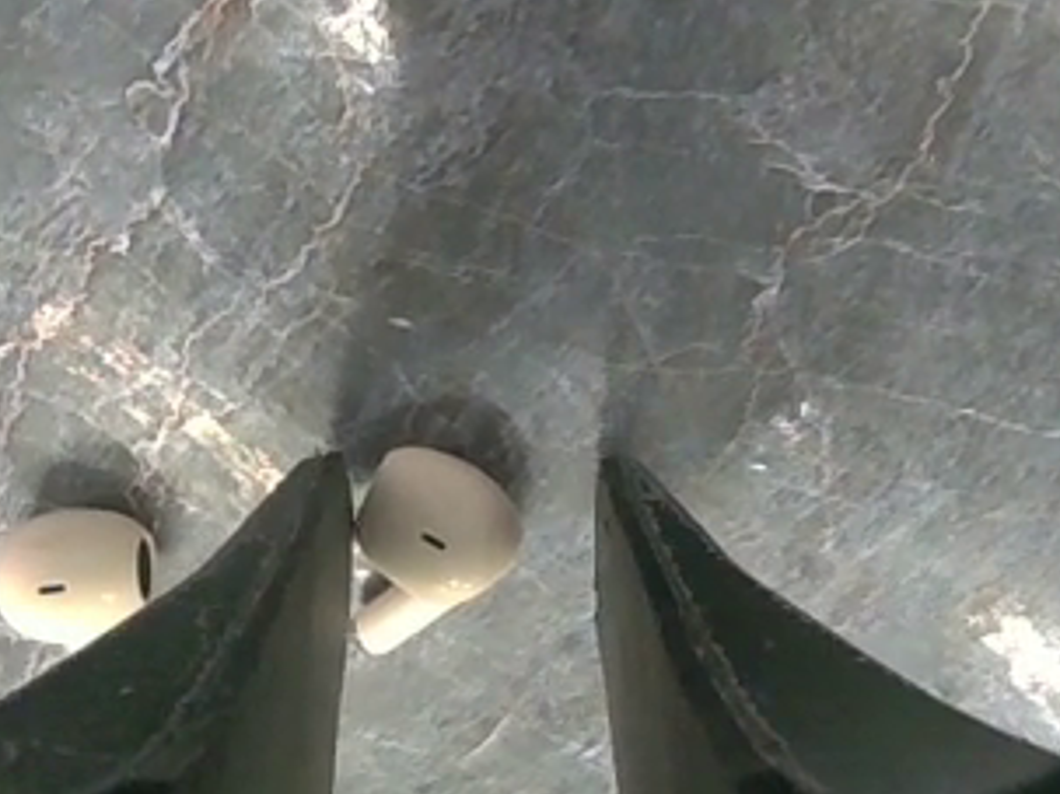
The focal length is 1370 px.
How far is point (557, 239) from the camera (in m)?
0.137
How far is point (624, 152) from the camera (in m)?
0.131
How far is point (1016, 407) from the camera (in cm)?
14.0
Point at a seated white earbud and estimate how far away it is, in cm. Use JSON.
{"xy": [439, 526], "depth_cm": 14.8}
